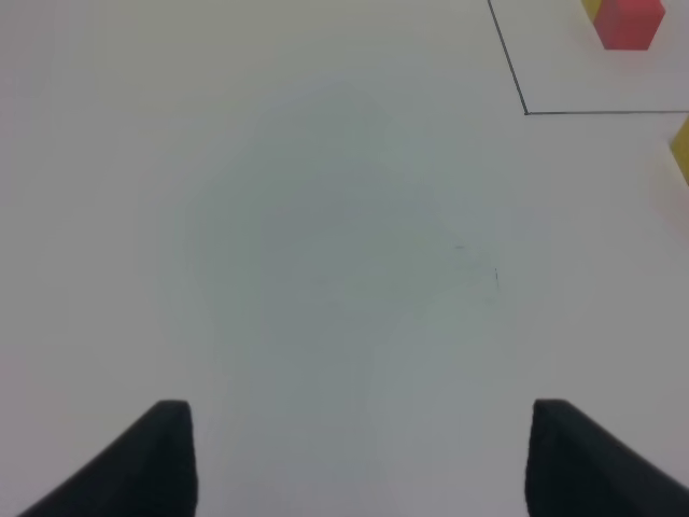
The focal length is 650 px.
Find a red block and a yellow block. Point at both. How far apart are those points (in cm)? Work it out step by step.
Red block: pixel (628, 24), depth ≈ 54.6 cm
Yellow block: pixel (680, 144), depth ≈ 47.8 cm
Offset across the image ≈ 11.1 cm
Depth offset = 54.6 - 47.8 = 6.8 cm
Distance = √(offset across the image² + depth offset²) = √(11.1² + 6.8²) = 13.0 cm
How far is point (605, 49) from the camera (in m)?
0.561
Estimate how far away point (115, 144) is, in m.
0.476
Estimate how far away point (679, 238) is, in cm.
44.3
